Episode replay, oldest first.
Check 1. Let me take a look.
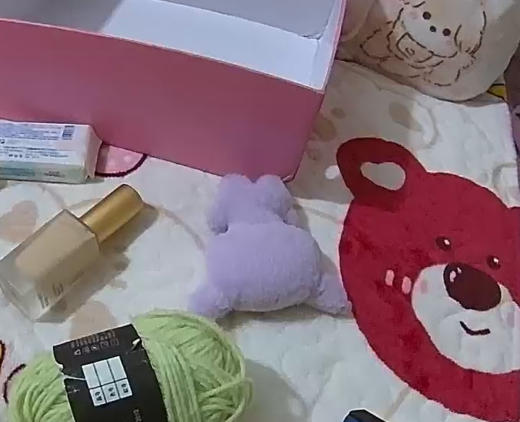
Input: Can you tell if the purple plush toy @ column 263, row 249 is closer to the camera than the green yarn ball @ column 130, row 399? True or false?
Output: False.
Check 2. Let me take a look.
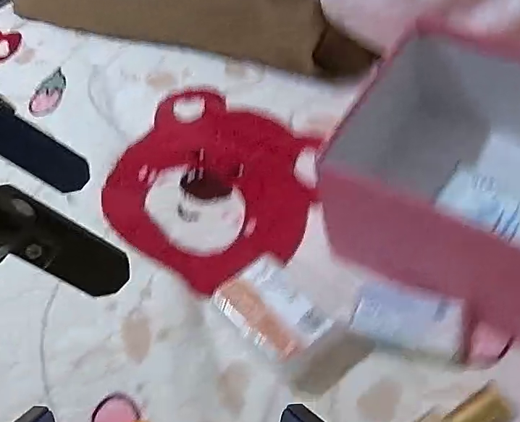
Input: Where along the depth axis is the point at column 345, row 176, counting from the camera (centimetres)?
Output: Approximately 32.0 cm.
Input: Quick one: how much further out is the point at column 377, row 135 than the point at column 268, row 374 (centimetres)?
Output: I'd say 5.7 cm.
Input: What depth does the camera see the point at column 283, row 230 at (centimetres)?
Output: 42.7 cm.
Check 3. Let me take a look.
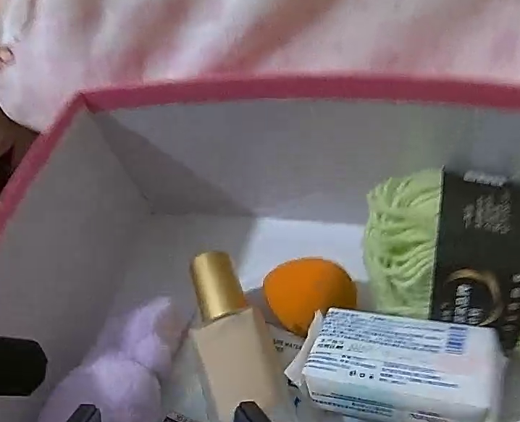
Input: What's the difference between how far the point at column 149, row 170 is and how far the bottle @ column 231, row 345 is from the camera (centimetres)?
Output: Just about 7.8 cm.
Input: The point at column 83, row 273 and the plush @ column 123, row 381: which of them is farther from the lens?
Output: The point at column 83, row 273 is more distant.
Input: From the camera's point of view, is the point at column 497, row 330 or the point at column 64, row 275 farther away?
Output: The point at column 64, row 275 is farther.
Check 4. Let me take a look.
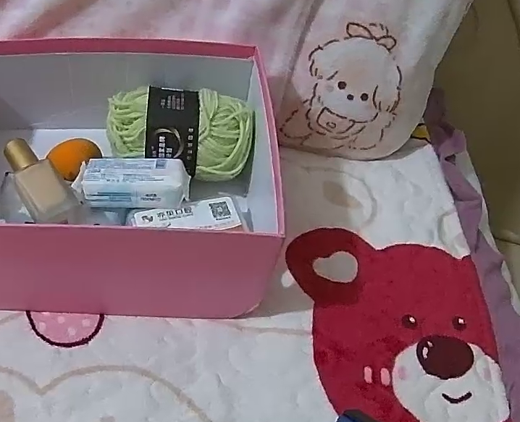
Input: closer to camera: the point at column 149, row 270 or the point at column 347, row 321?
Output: Should be the point at column 149, row 270.
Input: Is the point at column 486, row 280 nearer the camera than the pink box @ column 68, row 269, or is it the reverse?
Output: Should be the pink box @ column 68, row 269.
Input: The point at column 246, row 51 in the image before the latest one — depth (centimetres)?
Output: About 25.9 cm.
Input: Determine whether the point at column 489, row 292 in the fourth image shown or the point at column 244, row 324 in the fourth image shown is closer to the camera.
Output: The point at column 244, row 324 in the fourth image shown.
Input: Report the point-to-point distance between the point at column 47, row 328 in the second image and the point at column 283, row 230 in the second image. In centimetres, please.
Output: That's roughly 20.1 cm.
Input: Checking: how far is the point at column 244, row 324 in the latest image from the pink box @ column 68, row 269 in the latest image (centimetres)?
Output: Around 13.0 cm.
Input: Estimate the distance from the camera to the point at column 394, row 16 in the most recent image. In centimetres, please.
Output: Depth: 43.7 cm.
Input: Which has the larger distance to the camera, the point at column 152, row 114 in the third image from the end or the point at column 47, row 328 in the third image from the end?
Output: The point at column 152, row 114 in the third image from the end is more distant.
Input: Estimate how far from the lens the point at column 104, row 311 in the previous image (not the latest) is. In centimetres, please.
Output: Around 28.5 cm.
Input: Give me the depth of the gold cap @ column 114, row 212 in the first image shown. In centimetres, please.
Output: I'd estimate 32.5 cm.
